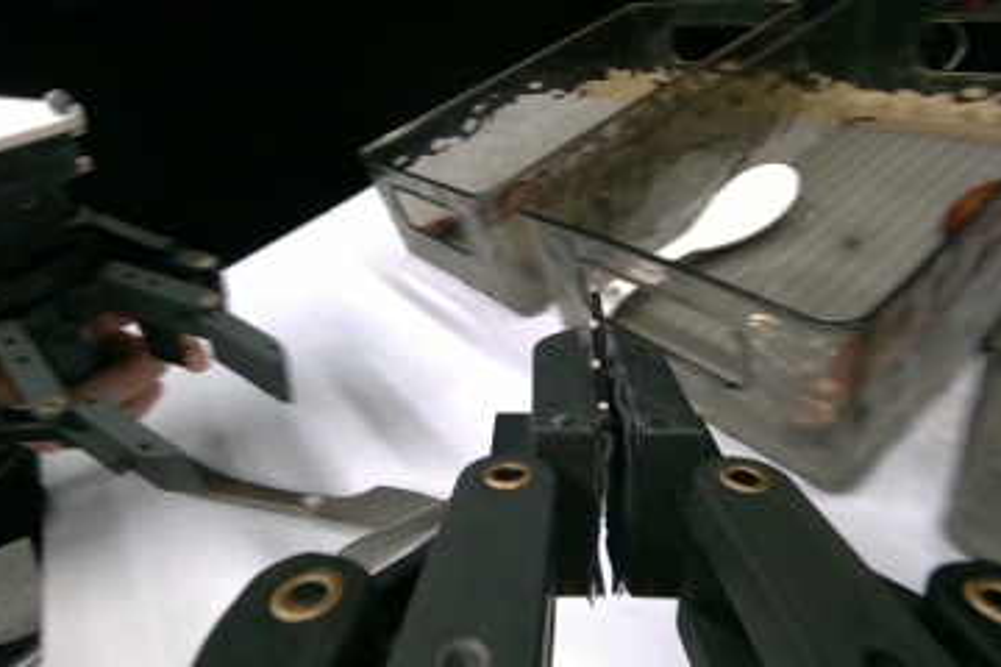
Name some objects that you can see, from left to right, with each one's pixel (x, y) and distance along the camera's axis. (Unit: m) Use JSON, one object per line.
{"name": "clear plastic bin", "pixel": [454, 182], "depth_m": 0.443}
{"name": "white plastic spoon", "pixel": [760, 195], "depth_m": 0.317}

